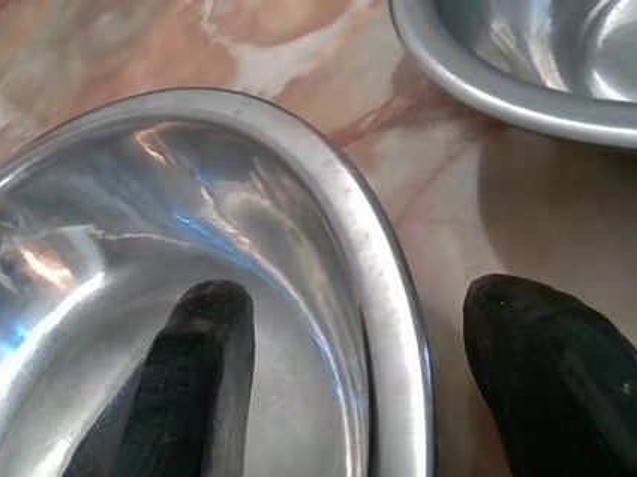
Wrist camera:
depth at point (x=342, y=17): 0.20 metres
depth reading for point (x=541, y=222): 0.13 metres
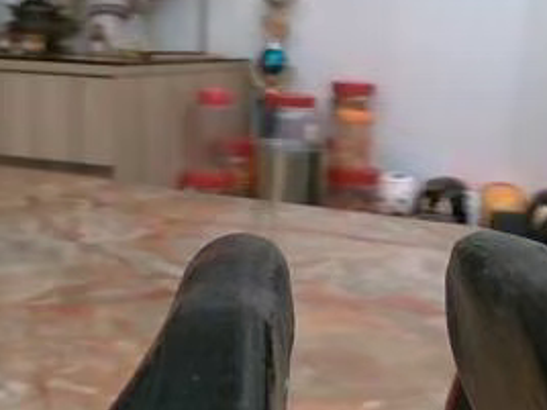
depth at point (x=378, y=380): 0.57 metres
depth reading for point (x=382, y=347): 0.63 metres
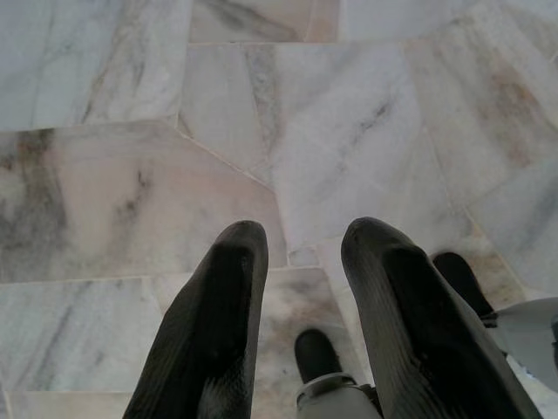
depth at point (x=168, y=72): 0.75 metres
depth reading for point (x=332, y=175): 0.69 metres
